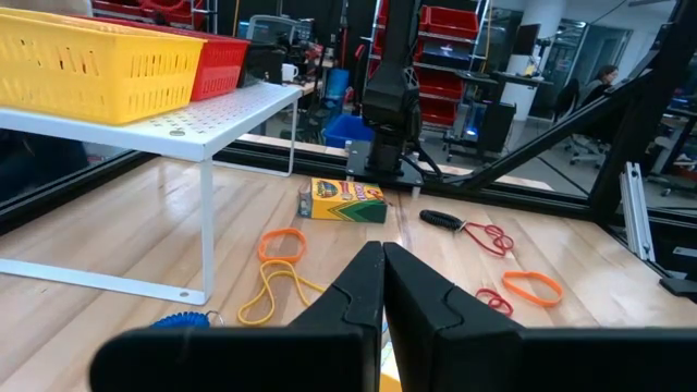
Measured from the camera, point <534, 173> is three hundred forty-two centimetres away.
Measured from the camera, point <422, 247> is forty-two centimetres away.
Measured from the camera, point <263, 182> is fifty-two centimetres away.
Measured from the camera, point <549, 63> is three hundred seventy-seven centimetres away.
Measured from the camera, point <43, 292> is twenty-seven centimetres away.
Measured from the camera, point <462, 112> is three hundred sixty-six centimetres away.
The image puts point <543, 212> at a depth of fifty-eight centimetres.
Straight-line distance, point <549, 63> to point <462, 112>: one hundred fourteen centimetres.
